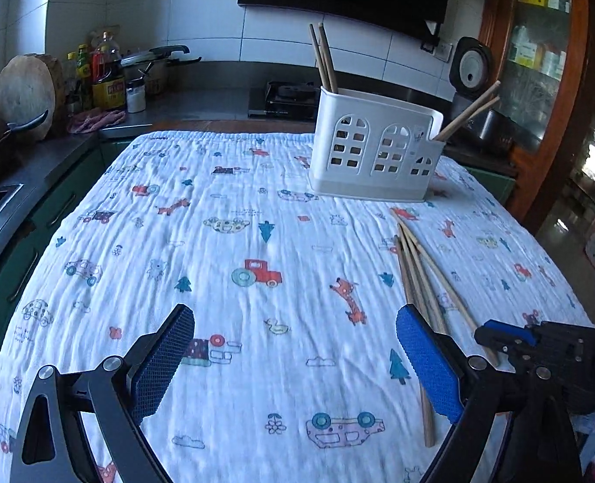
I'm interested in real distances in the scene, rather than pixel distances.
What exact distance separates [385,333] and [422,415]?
8.2 cm

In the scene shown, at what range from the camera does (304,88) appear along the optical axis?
85.4 centimetres

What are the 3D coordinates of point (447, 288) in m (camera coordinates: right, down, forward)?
(0.164, 0.052, 0.259)

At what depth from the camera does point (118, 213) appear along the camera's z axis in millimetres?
282

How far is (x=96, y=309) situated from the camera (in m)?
0.184

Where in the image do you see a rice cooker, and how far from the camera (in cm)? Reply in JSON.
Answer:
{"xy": [474, 70], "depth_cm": 87.9}

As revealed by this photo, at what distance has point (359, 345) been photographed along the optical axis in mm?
205

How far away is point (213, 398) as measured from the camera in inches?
6.19

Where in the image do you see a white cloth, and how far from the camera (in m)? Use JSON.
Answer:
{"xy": [207, 257], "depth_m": 0.256}

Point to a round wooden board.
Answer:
[28,90]

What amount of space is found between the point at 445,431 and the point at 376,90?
1287 millimetres

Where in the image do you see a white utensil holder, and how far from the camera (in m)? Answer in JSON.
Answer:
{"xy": [374, 155], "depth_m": 0.336}

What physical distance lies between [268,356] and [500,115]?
119.2cm

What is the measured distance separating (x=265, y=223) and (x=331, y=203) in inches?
4.19

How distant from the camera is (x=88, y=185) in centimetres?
55.2

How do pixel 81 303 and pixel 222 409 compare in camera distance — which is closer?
pixel 222 409

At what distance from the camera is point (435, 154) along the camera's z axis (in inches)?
13.74

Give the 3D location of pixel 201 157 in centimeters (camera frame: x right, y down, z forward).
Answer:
(-16.5, -14.3, 42.3)

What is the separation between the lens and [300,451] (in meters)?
0.136

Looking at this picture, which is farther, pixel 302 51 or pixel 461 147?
pixel 302 51

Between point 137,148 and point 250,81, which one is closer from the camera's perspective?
point 137,148
